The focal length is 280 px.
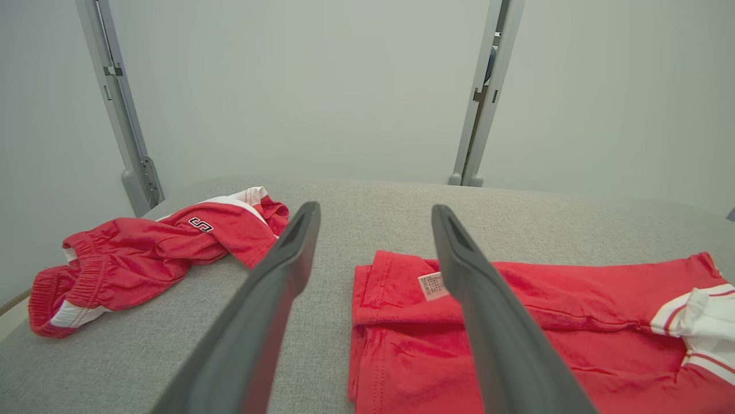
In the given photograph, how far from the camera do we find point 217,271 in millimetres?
292

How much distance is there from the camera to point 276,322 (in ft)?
0.22

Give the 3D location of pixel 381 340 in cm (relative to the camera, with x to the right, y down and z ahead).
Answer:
(1.1, 11.2, 21.9)

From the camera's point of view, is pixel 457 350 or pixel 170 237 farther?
pixel 170 237

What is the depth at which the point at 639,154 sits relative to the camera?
854 mm

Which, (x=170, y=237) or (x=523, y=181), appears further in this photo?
(x=523, y=181)

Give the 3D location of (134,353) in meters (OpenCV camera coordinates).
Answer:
(-0.189, 0.126, 0.216)

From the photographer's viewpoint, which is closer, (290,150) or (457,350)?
(457,350)

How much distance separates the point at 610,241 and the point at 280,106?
31.23 inches

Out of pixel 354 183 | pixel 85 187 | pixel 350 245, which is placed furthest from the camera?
pixel 85 187

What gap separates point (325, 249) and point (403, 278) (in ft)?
0.34

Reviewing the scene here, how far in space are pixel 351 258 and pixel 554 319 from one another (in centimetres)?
20.2

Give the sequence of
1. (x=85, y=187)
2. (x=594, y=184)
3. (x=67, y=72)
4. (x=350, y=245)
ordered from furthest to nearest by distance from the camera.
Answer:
(x=594, y=184), (x=85, y=187), (x=67, y=72), (x=350, y=245)

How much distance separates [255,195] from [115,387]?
0.661ft

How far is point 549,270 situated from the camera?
0.30 metres

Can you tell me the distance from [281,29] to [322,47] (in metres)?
0.11

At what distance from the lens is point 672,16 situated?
674mm

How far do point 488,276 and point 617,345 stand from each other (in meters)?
0.27

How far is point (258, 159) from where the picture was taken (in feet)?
2.87

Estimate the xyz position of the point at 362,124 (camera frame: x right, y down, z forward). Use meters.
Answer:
(-0.016, -0.218, 0.829)

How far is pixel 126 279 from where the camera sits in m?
0.25

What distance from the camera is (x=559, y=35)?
71.2 cm

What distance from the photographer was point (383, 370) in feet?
0.65
